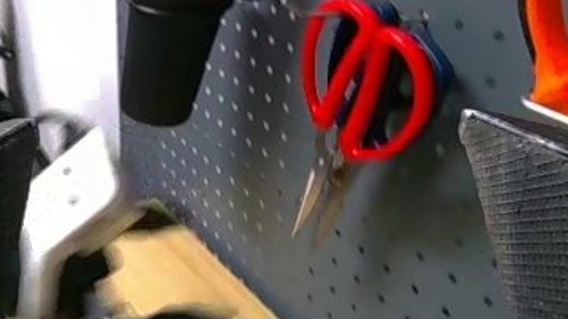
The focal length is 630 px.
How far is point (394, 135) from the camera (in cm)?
35.1
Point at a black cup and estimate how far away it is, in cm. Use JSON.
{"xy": [174, 21], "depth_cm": 43.5}
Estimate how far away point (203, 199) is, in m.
0.645
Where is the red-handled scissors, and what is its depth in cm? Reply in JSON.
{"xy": [375, 52], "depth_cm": 31.3}
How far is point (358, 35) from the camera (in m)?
0.319
